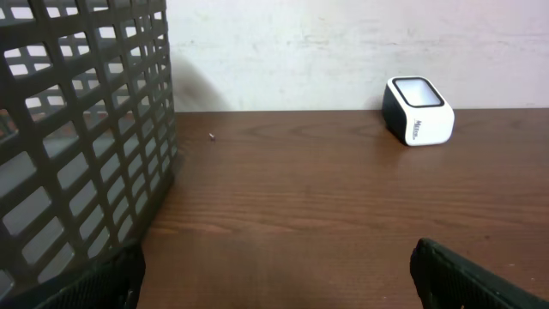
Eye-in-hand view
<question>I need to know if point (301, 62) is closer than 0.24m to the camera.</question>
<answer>No.</answer>
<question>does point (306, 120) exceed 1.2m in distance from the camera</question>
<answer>No.</answer>
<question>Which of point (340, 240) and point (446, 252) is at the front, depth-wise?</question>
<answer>Point (446, 252).</answer>
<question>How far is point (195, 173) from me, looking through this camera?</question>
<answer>0.418m.</answer>
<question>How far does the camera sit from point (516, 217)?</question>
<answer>0.337m.</answer>
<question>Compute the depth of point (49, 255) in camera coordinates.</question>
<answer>0.158m.</answer>
